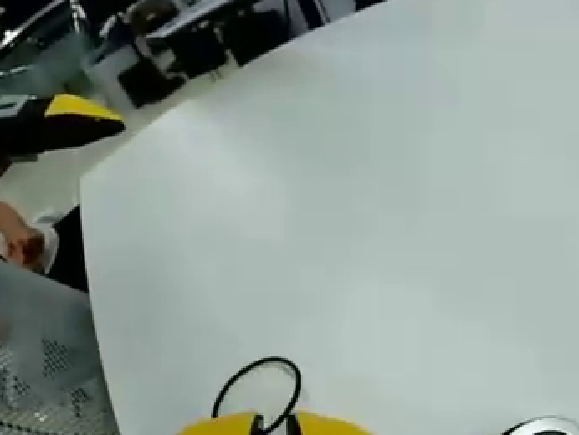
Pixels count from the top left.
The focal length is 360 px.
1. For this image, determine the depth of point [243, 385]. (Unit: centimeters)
14.6 cm
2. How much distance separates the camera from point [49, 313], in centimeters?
20.9 cm
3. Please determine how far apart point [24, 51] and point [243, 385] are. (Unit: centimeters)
563.9 cm
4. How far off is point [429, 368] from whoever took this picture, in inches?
4.9 in
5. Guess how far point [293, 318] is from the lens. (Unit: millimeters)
164 mm
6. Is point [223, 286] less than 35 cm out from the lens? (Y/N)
Y
